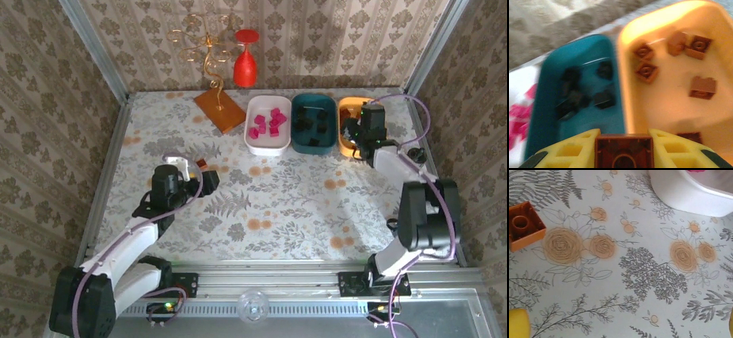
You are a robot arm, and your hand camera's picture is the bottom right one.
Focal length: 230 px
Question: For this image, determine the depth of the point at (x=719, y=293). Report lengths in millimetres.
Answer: I'd say 282 mm.

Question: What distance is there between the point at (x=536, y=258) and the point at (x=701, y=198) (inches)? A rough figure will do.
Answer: ~8 in

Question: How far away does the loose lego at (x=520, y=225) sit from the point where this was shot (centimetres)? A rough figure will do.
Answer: The camera is 20 cm from the loose lego at (x=520, y=225).

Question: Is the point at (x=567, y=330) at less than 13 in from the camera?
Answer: yes

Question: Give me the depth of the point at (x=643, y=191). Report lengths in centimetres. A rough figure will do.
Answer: About 30 cm.

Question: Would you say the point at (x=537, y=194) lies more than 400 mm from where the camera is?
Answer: no

